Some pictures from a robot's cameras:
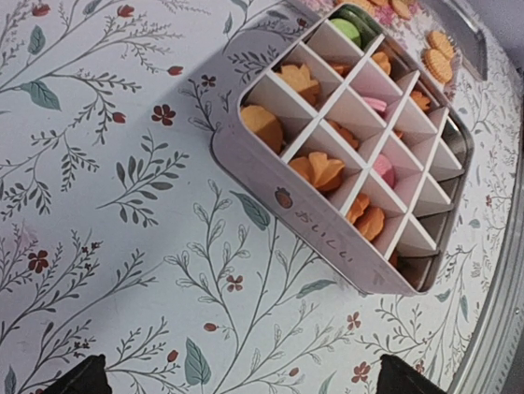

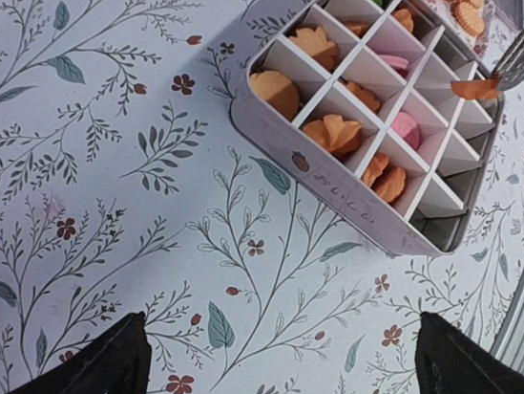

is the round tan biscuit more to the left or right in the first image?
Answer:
Right
